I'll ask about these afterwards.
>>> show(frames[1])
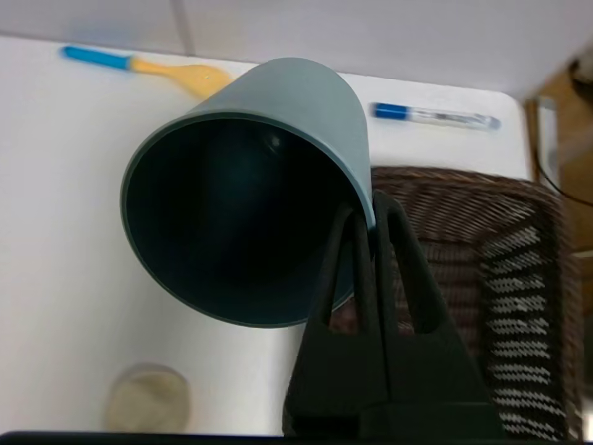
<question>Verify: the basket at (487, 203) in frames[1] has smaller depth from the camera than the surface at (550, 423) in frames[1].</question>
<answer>No.</answer>
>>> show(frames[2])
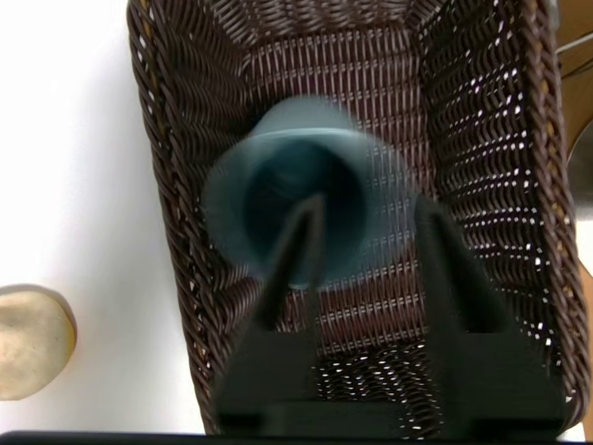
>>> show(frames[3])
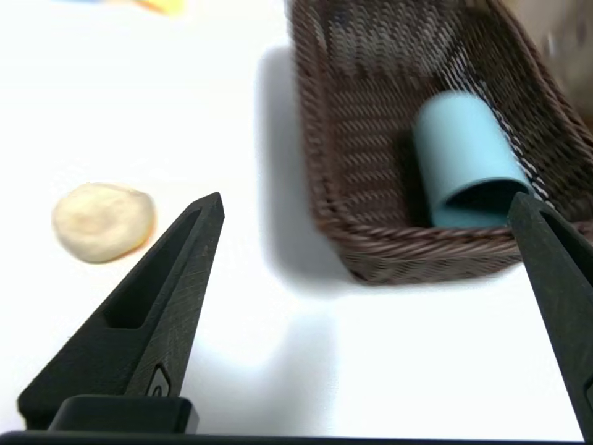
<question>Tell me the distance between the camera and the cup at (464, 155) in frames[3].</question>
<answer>The depth is 12 in.</answer>
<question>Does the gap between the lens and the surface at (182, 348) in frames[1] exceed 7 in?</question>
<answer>Yes.</answer>
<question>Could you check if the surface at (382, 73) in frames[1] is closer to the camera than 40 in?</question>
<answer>Yes.</answer>
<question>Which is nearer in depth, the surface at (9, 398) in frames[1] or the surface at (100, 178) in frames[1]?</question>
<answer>That would be the surface at (9, 398) in frames[1].</answer>
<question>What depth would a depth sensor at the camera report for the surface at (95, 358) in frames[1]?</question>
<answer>About 15 in from the camera.</answer>
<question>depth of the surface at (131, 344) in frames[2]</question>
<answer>It's roughly 12 in from the lens.</answer>
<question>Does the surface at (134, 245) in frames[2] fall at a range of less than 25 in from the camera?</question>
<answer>Yes.</answer>
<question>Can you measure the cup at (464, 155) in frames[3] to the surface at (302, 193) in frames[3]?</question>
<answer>My estimate is 5 in.</answer>
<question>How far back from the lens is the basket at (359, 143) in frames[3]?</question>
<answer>That's 16 in.</answer>
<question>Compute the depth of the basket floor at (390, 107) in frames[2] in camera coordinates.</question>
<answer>I'd say 12 in.</answer>
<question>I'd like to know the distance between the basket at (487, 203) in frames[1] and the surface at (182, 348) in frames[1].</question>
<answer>Estimated: 13 in.</answer>
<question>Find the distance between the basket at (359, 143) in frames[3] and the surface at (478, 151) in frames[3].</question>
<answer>Estimated: 5 in.</answer>
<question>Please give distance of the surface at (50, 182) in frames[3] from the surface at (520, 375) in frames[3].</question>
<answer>roughly 15 in</answer>
